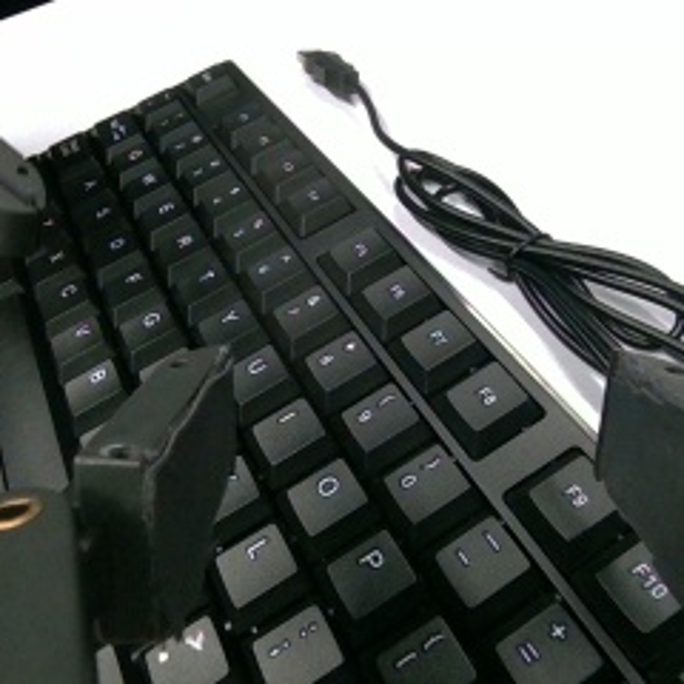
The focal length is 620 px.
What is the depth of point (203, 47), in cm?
30.5
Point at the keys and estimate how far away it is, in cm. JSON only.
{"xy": [286, 428], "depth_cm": 14.2}
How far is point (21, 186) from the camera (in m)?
0.163
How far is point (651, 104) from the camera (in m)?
0.220
